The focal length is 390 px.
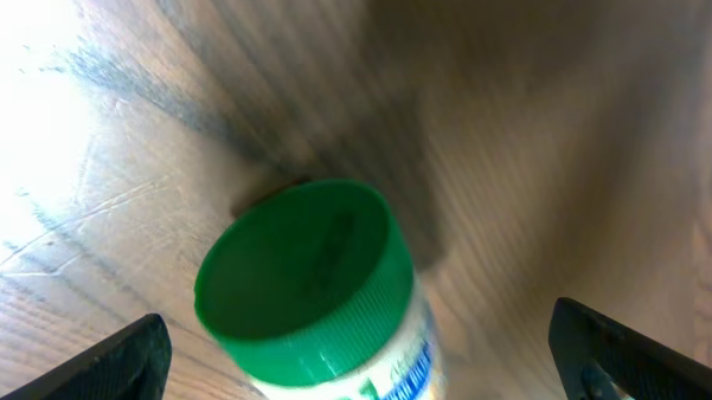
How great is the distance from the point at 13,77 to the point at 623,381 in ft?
0.52

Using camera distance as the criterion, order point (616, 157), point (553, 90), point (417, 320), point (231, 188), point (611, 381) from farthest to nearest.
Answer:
point (616, 157), point (553, 90), point (231, 188), point (417, 320), point (611, 381)

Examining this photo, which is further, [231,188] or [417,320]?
[231,188]

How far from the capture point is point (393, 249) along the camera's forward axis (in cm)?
11.1

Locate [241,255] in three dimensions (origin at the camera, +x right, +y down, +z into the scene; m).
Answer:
(-0.037, 0.018, 0.123)

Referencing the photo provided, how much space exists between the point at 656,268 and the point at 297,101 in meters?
0.30

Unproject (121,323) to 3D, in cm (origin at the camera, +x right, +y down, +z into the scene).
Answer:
(-9.3, 4.9, 15.0)

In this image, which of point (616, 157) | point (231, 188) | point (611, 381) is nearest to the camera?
point (611, 381)

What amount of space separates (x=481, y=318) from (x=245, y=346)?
0.18 metres

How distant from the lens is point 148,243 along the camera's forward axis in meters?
0.14

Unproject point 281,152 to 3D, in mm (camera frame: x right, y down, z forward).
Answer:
(-27, -17, 138)

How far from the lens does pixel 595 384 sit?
0.272 feet

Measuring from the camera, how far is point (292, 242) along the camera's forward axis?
0.395 feet

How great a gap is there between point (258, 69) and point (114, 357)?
88mm

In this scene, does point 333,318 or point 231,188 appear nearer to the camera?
point 333,318

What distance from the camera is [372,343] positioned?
0.10 metres

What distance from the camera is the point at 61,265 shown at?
130 mm

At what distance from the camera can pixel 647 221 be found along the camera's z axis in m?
0.25

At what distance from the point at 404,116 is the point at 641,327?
324 millimetres

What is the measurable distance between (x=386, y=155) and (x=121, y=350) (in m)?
0.11

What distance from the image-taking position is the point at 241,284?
0.11 m

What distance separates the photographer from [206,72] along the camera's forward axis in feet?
0.38

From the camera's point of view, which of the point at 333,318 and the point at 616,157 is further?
the point at 616,157
